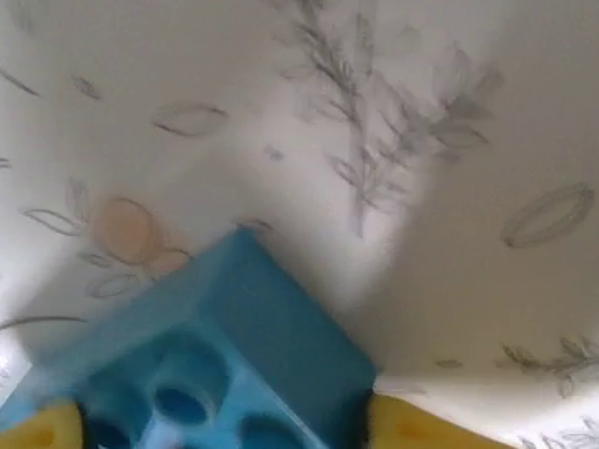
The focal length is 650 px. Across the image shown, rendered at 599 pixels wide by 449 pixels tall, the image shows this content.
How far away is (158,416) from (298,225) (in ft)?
0.103

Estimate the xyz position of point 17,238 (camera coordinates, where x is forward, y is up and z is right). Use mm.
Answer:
(106, -3, -48)

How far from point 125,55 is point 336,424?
0.184 ft

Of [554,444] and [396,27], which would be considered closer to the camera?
[396,27]

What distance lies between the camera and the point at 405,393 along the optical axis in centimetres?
10.3

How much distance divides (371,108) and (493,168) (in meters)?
0.016

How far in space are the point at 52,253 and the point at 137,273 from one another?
0.016 m

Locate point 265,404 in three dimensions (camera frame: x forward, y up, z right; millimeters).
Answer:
(84, -23, -5)

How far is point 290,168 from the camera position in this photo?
0.279 ft

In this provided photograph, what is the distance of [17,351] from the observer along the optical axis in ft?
0.411

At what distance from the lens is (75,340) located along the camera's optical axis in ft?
0.387

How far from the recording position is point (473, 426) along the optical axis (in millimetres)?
104

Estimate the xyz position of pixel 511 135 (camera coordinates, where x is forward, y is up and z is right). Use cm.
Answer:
(7.5, 1.0, 2.3)

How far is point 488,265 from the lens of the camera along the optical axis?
0.283 feet

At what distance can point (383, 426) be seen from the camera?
0.084m

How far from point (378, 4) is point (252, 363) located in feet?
0.148

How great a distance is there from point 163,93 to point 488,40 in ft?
0.130

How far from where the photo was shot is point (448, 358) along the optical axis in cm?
9.7

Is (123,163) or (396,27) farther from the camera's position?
(123,163)

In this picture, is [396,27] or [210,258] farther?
[210,258]

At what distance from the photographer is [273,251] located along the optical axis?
0.094 m
